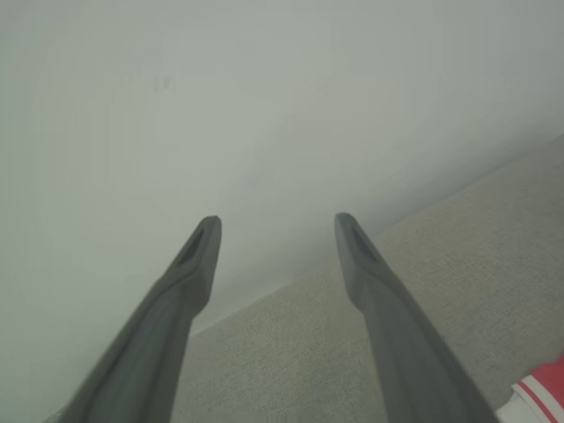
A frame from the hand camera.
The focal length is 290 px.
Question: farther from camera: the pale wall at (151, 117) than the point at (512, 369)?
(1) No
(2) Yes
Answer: 2

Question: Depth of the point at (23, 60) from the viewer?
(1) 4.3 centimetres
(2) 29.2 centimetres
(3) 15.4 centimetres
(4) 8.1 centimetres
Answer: 2

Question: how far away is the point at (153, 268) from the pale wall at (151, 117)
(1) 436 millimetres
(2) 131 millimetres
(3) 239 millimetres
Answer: 3

